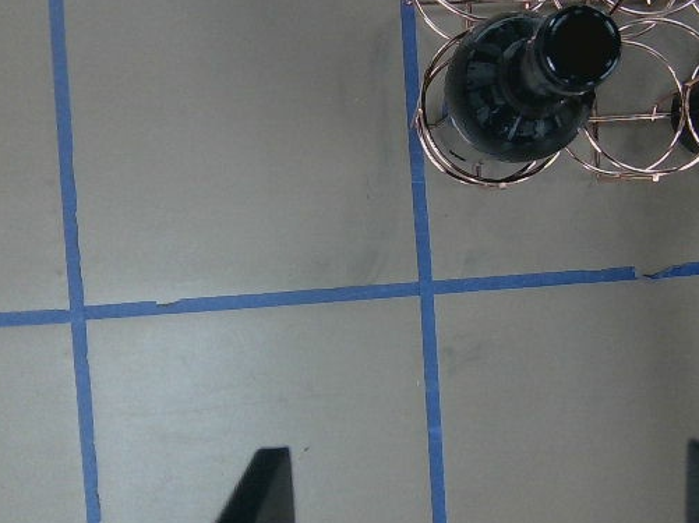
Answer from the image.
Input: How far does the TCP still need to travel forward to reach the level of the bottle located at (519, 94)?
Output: 11.5 centimeters from the fingertips.
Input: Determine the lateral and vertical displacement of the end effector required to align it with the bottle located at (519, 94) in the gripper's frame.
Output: Go 2.2 centimeters to the right and 10.0 centimeters up.
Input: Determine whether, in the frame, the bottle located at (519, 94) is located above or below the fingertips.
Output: In the frame, the bottle located at (519, 94) is above the fingertips.
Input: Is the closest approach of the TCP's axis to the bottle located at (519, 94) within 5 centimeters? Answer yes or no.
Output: No
